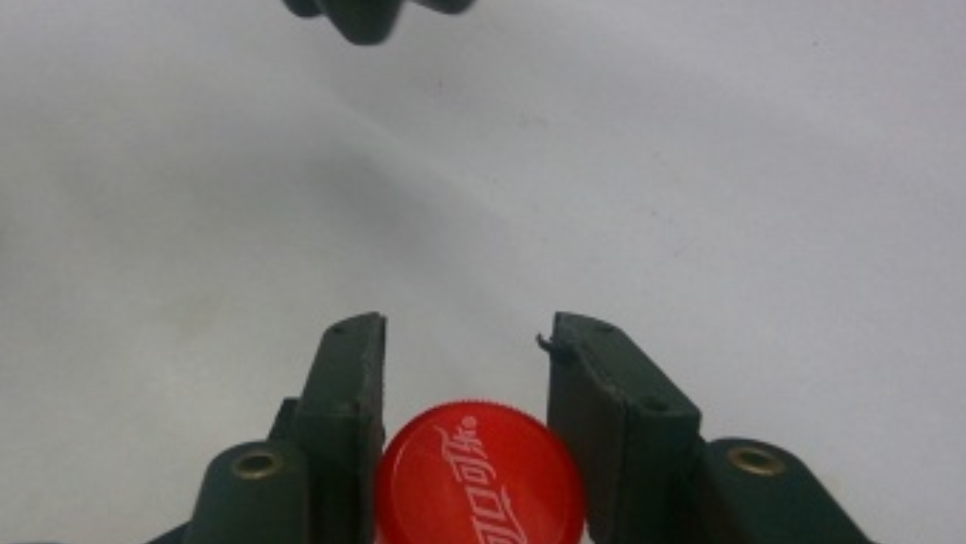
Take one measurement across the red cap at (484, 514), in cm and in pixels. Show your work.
True size ≈ 2.4 cm
Edges: (378, 514), (582, 514)
Size in the image = 582 - 378 = 204 px
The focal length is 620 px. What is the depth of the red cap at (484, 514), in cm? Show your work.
Distance from the camera = focal length * true size / size in the image = 620 * 2.4 / 204 = 7.3 cm
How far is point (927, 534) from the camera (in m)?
0.150
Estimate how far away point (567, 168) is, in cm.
21.8
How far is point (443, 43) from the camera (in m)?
0.258
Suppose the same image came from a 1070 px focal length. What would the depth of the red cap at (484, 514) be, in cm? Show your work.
Distance from the camera = focal length * true size / size in the image = 1070 * 2.4 / 204 = 12.6 cm
